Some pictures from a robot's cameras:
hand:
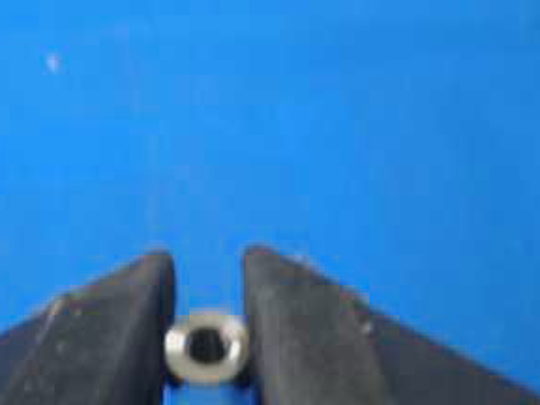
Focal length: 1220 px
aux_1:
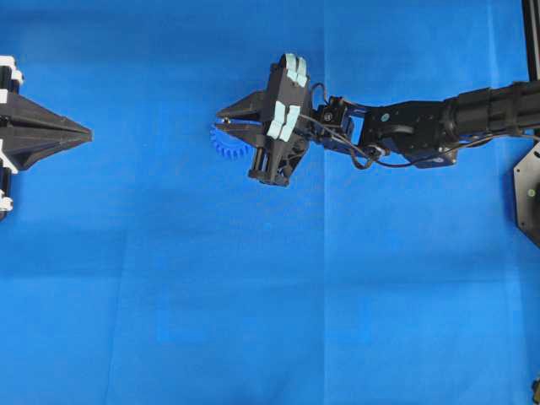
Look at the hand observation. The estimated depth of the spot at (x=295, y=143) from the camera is 26.5 cm.
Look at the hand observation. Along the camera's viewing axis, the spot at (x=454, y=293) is 25.0 cm out.
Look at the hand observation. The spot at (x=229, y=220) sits 25.4 cm from the camera.
